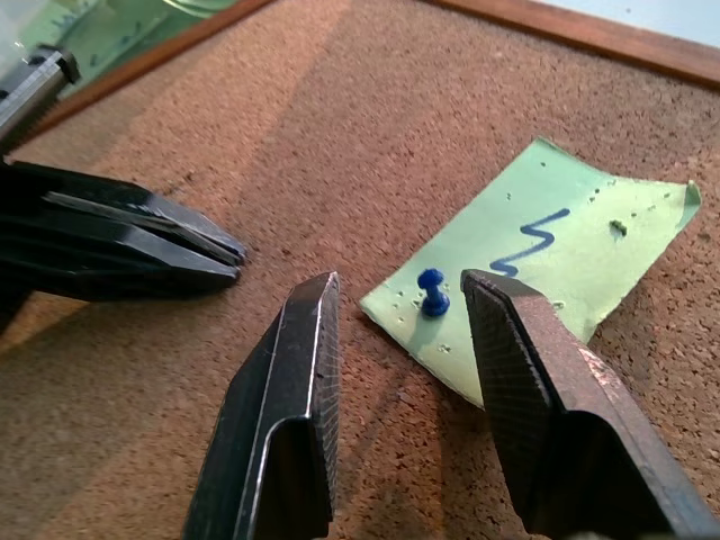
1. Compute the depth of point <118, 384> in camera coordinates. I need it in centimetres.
Somewhere near 12.4cm.
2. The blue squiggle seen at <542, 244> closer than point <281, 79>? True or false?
true
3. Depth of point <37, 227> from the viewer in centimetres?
That's 11.6cm.
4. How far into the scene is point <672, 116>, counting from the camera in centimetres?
Close to 14.0cm.
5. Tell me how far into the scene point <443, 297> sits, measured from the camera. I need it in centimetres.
Depth: 11.7cm.
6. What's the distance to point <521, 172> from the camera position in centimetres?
It's about 13.9cm away.
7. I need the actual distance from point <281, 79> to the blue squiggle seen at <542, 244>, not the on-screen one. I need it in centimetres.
It's about 14.1cm.
